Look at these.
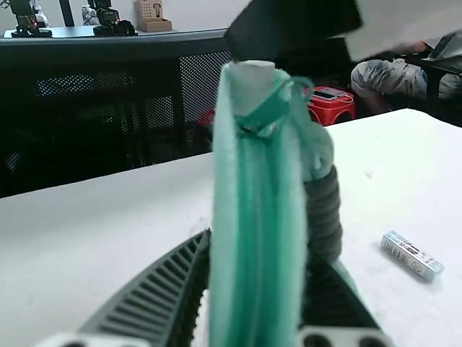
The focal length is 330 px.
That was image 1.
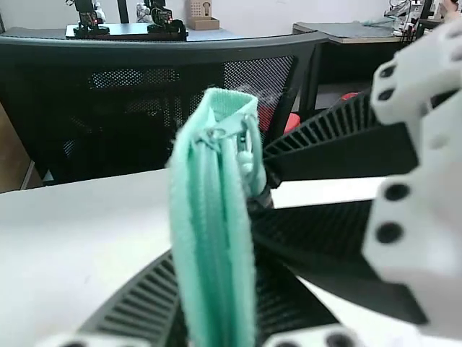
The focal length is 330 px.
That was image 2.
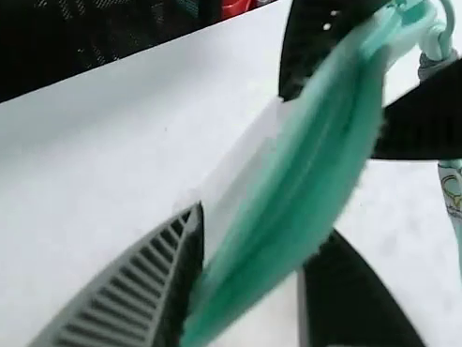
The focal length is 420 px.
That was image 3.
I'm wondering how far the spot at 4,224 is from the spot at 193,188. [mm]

186 millimeters.

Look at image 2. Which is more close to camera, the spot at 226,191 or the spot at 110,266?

The spot at 226,191.

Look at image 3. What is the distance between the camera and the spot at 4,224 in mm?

406 millimeters.

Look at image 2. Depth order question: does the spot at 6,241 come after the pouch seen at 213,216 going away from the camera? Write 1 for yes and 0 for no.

1

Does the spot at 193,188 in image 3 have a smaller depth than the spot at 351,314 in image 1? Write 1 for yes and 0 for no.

0

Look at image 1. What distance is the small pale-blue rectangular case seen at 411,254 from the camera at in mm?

340 millimeters.

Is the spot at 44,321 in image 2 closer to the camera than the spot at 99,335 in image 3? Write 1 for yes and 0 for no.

0

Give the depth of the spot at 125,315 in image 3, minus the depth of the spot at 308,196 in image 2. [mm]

-368 millimeters.

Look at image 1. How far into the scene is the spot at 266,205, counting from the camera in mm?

105 millimeters.

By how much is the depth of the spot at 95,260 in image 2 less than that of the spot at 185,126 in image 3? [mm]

117 millimeters.

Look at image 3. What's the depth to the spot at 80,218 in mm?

392 millimeters.

